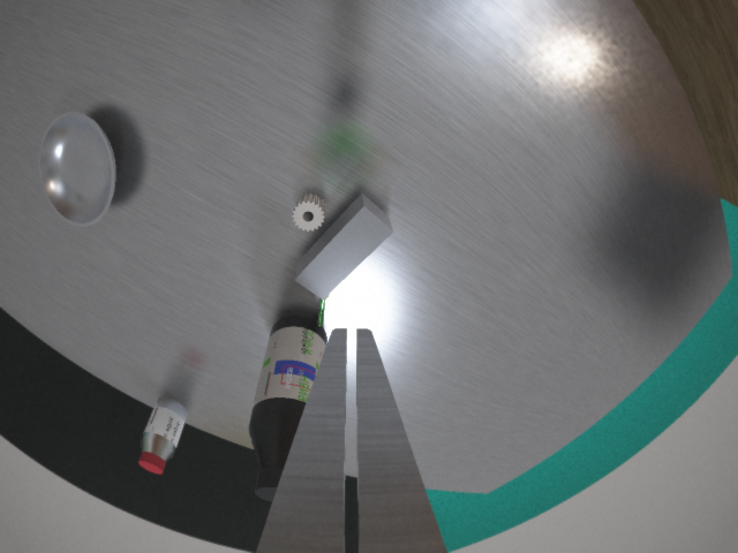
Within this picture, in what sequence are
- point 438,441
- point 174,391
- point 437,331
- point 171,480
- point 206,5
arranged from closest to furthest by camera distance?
point 206,5 → point 437,331 → point 174,391 → point 438,441 → point 171,480

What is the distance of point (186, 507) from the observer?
1.352 feet

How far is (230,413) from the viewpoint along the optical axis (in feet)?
1.10

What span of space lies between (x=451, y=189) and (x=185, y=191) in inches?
7.51

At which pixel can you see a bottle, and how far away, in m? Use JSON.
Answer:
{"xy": [283, 395], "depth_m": 0.192}

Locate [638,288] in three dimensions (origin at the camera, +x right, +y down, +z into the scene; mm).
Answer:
(310, 14, 282)

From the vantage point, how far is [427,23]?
156 millimetres

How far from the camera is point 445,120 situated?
0.626 feet

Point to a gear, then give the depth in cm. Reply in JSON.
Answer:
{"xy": [308, 218], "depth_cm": 20.9}

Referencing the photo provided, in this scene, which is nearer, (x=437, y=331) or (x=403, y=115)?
(x=403, y=115)

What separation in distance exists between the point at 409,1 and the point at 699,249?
1.446 feet

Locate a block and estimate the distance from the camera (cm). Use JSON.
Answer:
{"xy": [344, 247], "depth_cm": 20.4}

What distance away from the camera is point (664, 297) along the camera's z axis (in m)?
0.30

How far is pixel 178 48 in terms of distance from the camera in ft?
0.49

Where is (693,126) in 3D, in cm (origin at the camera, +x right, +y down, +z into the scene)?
(33.0, -15.3, 18.2)

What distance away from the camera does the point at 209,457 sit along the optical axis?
1.714ft

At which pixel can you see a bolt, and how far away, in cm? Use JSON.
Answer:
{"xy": [322, 311], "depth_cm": 25.5}

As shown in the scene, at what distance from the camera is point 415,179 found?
211 millimetres

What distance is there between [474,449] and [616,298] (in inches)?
11.65

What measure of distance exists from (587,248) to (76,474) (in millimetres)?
792

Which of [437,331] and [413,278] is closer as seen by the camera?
[413,278]
